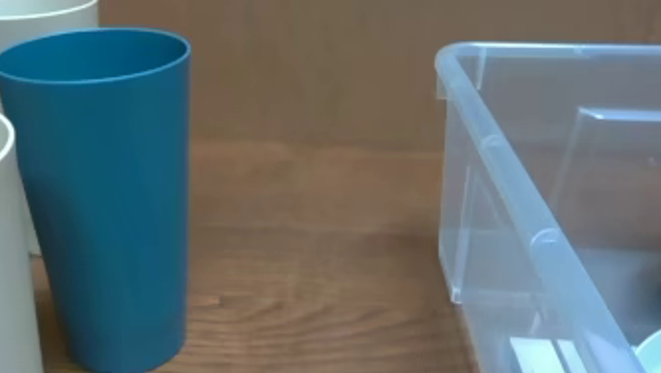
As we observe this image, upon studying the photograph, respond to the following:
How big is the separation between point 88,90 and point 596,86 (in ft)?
1.019

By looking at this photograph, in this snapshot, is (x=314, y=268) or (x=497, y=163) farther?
(x=314, y=268)

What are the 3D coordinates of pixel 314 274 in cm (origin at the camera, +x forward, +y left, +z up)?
(42.8, 1.1, -5.9)

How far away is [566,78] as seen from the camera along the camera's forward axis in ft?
1.377

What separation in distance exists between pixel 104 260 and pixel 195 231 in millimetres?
179

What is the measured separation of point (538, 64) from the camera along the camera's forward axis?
0.410m

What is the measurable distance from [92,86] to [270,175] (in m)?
0.317

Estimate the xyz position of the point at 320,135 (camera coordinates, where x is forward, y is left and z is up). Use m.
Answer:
(0.625, 0.011, 0.048)

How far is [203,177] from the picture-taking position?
549mm

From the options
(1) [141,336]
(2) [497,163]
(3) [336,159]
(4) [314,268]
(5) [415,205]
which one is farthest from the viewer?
(3) [336,159]

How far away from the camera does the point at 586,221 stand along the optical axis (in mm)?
461

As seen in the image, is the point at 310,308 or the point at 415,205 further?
the point at 415,205

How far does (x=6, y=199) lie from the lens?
0.624 feet

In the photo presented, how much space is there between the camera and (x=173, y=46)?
12.14 inches

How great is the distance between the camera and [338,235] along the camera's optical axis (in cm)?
47.5

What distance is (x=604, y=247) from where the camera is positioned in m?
0.468

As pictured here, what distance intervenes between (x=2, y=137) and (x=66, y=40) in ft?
0.410

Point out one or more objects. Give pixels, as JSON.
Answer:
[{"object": "container", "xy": [503, 205]}]
